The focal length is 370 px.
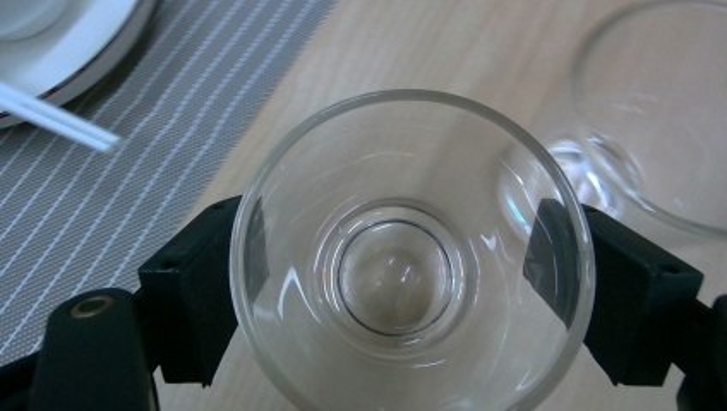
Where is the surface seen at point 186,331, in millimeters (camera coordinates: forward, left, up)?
(69, 33, -23)

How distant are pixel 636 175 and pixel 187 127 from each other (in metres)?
0.23

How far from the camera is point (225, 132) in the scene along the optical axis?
19.9cm

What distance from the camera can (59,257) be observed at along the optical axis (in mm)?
186

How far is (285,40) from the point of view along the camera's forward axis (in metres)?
0.21

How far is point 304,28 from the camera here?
213 mm

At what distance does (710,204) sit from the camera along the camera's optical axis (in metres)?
0.18

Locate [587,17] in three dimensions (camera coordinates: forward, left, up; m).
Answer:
(0.206, -0.125, 0.105)

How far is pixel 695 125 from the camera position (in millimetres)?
187

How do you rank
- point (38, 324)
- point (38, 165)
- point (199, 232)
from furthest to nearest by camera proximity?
point (38, 165)
point (38, 324)
point (199, 232)

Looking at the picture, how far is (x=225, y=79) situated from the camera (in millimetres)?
207

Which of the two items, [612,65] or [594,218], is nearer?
[594,218]

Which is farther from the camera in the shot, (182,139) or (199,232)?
(182,139)

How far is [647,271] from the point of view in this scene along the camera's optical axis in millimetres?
66

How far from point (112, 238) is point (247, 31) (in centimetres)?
13.5

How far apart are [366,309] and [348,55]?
14.0cm

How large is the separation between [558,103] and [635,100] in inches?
1.57
